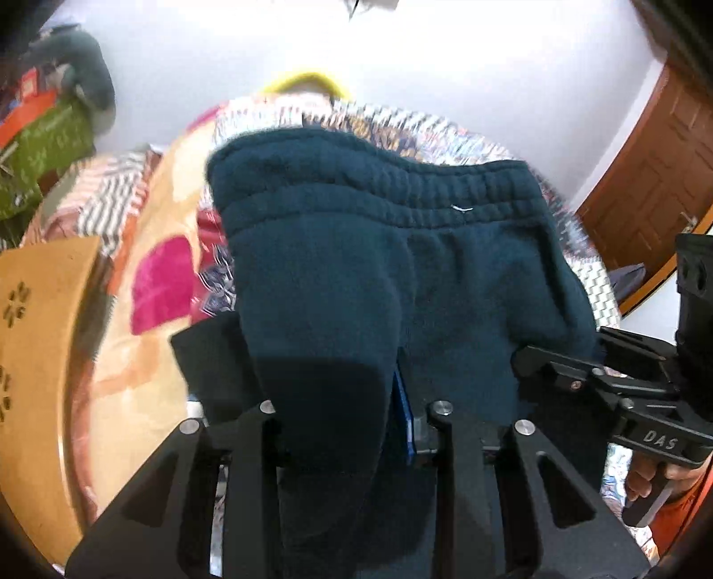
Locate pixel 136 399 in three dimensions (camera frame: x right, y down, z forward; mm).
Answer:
(-180, 91, 153)

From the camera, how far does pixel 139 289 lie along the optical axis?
0.203m

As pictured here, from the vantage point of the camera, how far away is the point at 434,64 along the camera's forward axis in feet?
2.691

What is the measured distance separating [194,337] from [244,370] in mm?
48

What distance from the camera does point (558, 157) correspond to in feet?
4.213

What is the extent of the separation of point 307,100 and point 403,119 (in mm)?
161

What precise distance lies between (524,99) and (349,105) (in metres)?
1.247

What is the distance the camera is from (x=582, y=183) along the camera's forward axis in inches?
58.57

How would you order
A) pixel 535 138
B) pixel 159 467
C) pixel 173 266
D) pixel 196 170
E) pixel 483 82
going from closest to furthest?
pixel 159 467, pixel 173 266, pixel 196 170, pixel 483 82, pixel 535 138

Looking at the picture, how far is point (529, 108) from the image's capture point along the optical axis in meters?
0.996

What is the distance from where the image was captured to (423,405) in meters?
0.081

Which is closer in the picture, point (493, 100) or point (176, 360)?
point (176, 360)

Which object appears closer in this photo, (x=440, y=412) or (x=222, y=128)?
(x=440, y=412)

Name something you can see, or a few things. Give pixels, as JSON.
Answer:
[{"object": "pants", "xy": [379, 267]}]

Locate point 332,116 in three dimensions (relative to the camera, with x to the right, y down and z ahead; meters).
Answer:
(-0.035, -0.235, 0.323)

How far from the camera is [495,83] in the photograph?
2.918 feet

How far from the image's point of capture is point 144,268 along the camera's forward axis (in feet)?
0.697

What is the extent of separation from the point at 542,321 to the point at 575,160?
2.034 meters
